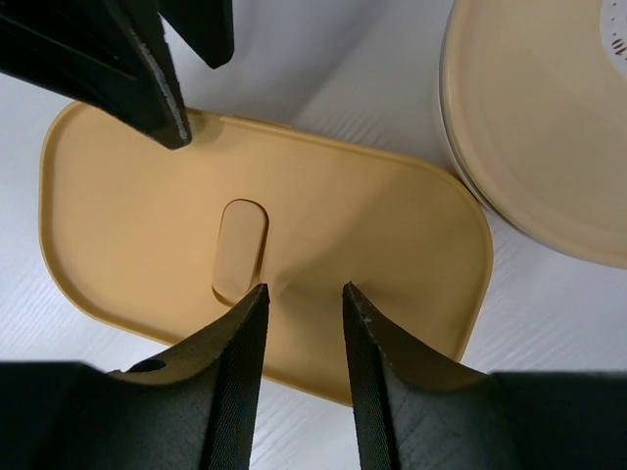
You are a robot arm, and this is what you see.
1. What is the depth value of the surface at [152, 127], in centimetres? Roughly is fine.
13 cm
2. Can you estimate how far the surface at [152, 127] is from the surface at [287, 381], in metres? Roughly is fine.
0.11 m
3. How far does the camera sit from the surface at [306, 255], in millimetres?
150 mm
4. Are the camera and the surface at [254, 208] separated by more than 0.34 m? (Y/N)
N
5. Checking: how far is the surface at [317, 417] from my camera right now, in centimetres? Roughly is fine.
21 cm
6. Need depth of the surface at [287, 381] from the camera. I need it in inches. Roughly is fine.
6 in
